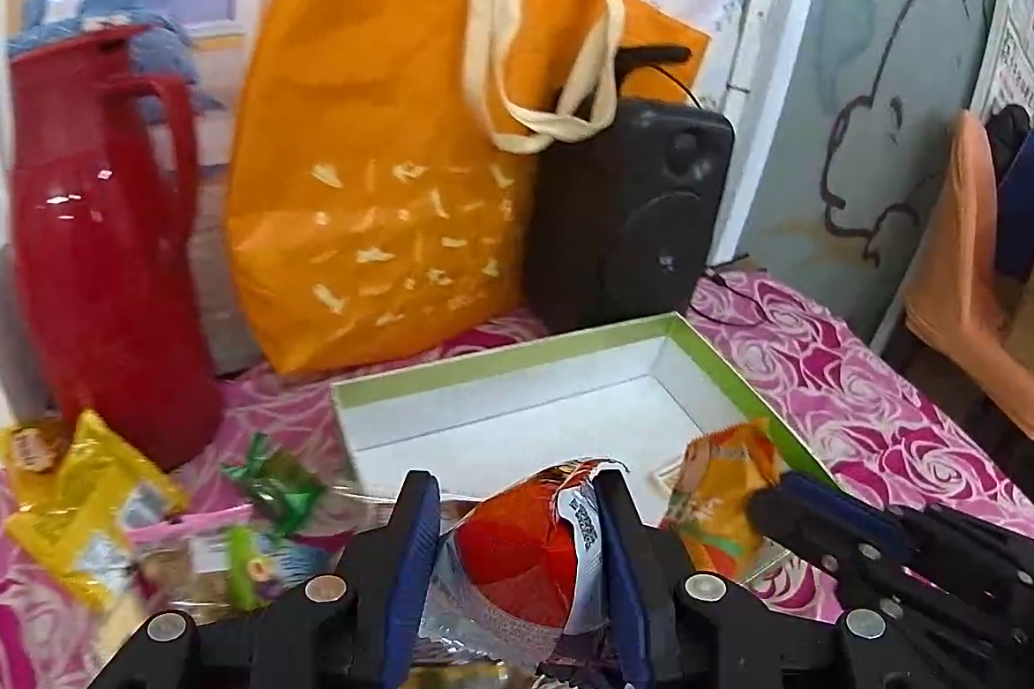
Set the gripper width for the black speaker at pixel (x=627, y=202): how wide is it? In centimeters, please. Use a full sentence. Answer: For the black speaker at pixel (x=627, y=202), the width is 15.2 centimeters.
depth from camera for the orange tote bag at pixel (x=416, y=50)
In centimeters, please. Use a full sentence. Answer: The orange tote bag at pixel (x=416, y=50) appears at a camera distance of 30.5 centimeters.
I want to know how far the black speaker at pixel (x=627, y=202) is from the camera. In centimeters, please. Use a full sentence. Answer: Looking through the camera, the black speaker at pixel (x=627, y=202) is about 37.3 centimeters away.
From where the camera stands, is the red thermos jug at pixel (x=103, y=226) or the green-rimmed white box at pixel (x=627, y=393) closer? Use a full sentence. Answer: Depth-wise, of the red thermos jug at pixel (x=103, y=226) and the green-rimmed white box at pixel (x=627, y=393), the nearer is the red thermos jug.
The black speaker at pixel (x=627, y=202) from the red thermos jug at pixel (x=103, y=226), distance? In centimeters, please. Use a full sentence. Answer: The red thermos jug at pixel (x=103, y=226) lies at a distance from the black speaker at pixel (x=627, y=202) of about 34.4 centimeters.
